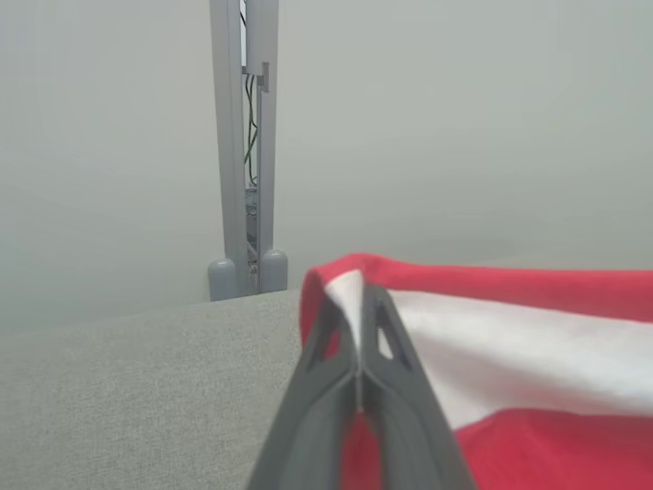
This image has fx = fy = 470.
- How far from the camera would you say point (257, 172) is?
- The depth is 639 mm.
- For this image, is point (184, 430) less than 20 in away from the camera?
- yes
